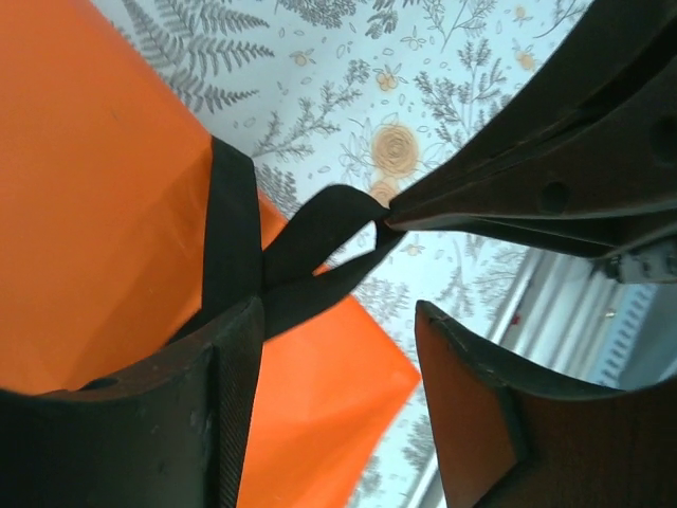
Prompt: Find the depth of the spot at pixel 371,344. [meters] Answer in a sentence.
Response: Along the camera's viewing axis, the spot at pixel 371,344 is 0.277 meters out.

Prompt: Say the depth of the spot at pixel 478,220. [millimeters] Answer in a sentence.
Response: The range from the camera to the spot at pixel 478,220 is 154 millimeters.

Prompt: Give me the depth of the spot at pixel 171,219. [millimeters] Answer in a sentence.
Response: In this image, the depth of the spot at pixel 171,219 is roughly 219 millimeters.

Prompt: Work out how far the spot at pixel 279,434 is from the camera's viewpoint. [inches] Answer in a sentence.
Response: The spot at pixel 279,434 is at a depth of 9.4 inches.

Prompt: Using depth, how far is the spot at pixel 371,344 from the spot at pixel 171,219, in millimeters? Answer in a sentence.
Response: The estimated distance from the spot at pixel 171,219 to the spot at pixel 371,344 is 148 millimeters.

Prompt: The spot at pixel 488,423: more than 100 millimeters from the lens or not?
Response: No.

